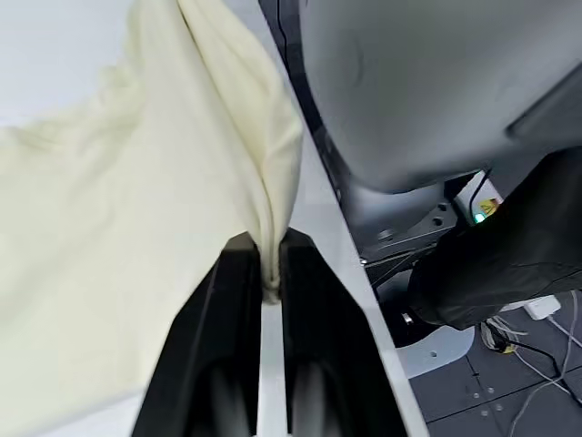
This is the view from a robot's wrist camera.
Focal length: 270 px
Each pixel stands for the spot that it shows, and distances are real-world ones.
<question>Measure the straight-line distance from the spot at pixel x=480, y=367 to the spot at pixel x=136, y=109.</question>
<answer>Around 1066 millimeters</answer>
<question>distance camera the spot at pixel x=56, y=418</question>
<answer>Around 137 millimeters</answer>
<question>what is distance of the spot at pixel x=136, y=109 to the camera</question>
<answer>Around 216 millimeters</answer>
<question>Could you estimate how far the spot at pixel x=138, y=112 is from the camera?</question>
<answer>Around 216 millimeters</answer>
